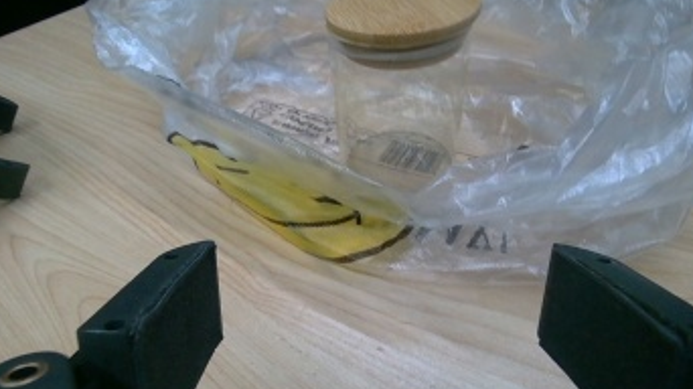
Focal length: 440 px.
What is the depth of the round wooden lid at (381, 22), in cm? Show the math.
True span ≈ 5.7 cm
Opposite edges: (327, 22), (469, 22)
Span in the image = 469 - 327 = 142 px
Depth = focal length × true span / span in the image = 440 × 5.7 / 142 = 17.7 cm
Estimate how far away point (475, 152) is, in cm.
25.4
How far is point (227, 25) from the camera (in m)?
0.30
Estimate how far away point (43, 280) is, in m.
0.22
